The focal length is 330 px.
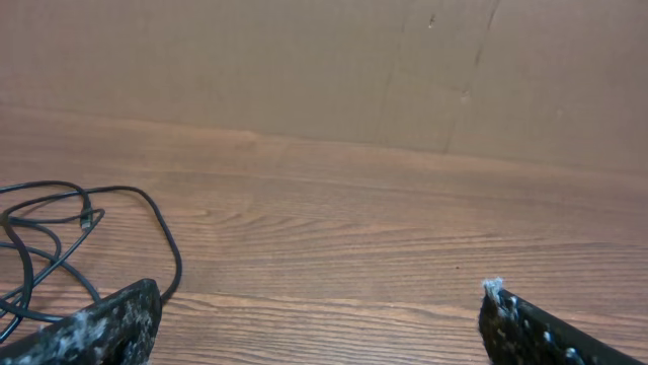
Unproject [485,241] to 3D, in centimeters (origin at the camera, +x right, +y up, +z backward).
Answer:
(20.3, -7.4, -41.4)

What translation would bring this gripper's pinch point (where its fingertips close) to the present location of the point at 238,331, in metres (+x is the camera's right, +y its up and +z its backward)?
(-0.068, -0.085, -0.168)

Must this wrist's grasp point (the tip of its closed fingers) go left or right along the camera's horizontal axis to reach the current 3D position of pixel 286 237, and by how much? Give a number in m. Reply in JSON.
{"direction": "left", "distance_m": 0.042}

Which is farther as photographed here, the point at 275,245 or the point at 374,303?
the point at 275,245

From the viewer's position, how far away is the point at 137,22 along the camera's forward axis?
1.656 ft

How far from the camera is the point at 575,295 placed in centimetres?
35.4

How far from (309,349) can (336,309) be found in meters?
0.046

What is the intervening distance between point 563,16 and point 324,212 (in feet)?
1.697

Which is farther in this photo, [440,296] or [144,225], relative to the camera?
[144,225]

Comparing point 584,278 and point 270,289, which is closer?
point 270,289

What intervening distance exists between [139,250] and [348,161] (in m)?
0.340

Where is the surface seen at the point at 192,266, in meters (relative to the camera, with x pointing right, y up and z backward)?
(-0.127, -0.080, -0.315)

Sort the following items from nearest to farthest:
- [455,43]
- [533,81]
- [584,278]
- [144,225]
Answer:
[144,225], [584,278], [455,43], [533,81]

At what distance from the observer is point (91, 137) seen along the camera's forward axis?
0.508 metres

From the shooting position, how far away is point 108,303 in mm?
74

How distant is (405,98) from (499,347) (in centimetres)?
55.0

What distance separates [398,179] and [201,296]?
0.343m

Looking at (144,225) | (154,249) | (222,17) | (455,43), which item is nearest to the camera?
(154,249)

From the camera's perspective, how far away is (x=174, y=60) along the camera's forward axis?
0.535 meters

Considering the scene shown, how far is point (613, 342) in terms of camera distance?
306 millimetres

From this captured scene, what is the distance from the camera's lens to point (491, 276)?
362mm

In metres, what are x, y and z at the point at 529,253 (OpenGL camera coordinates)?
(0.254, -0.088, -0.406)

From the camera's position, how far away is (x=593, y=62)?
578mm

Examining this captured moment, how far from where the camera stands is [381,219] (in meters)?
0.426

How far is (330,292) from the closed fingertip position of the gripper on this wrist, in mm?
226

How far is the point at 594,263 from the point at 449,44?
0.385 meters

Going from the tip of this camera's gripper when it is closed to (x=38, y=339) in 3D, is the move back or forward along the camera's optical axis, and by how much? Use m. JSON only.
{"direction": "back", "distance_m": 0.035}
